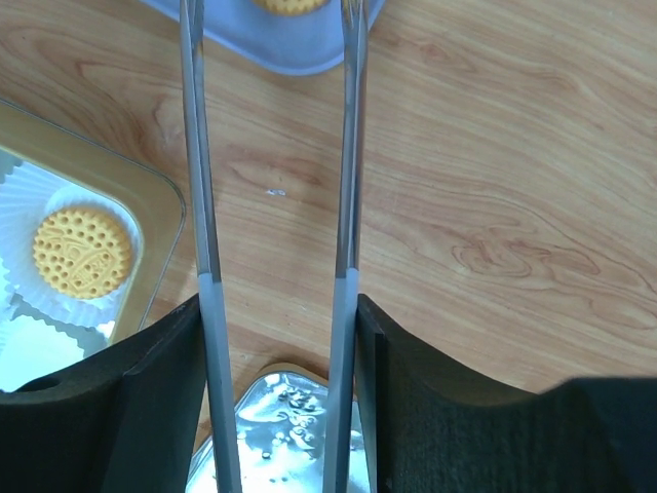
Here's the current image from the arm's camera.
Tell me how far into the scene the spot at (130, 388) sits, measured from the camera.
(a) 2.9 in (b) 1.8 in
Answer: (a) 2.9 in
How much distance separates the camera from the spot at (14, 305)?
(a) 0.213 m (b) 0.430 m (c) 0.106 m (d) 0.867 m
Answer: (a) 0.213 m
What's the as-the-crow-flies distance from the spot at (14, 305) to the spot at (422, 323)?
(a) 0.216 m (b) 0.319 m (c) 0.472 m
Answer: (a) 0.216 m
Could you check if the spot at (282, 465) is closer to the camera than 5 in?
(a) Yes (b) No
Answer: (b) No
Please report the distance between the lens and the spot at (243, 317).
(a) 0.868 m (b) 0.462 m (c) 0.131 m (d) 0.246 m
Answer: (d) 0.246 m
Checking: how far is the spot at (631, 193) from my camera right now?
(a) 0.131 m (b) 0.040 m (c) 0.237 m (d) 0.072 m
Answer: (c) 0.237 m
